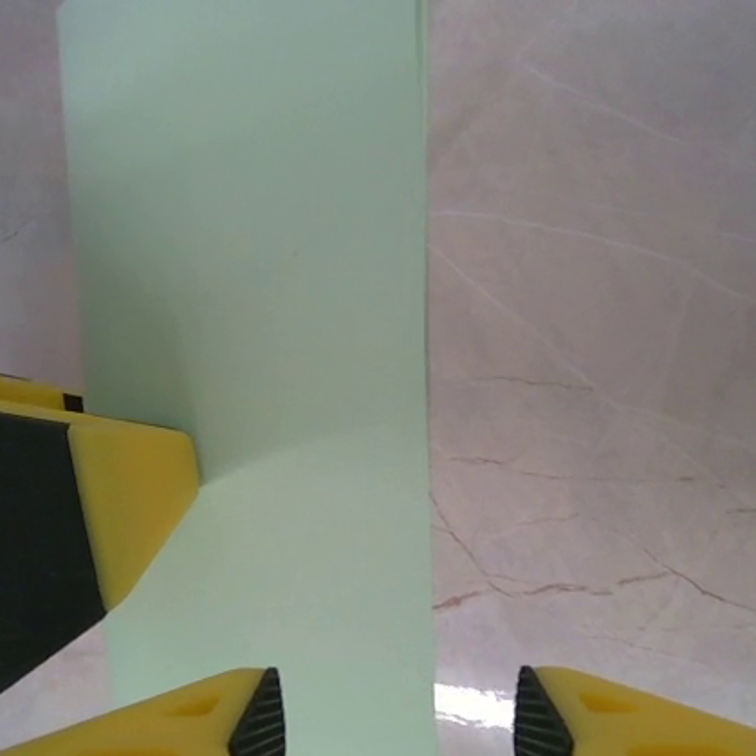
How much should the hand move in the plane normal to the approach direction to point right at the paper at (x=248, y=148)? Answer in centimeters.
left 3.5 cm / up 6.0 cm
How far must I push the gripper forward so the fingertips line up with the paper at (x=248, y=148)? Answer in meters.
about 0.111 m
